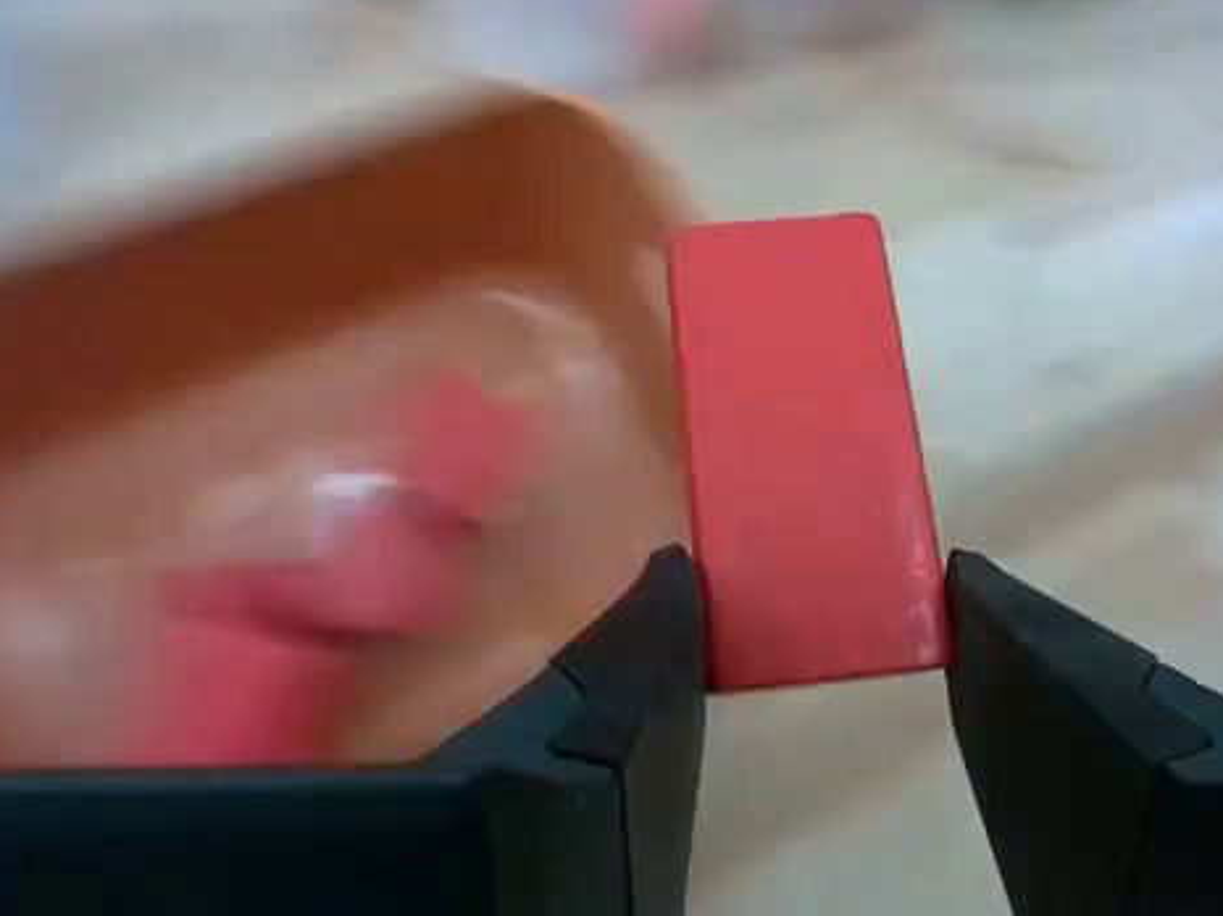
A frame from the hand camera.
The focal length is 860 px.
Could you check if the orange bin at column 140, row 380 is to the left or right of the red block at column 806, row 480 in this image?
left
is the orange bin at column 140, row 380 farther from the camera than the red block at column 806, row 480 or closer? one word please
farther
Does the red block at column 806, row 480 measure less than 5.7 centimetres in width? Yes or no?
yes
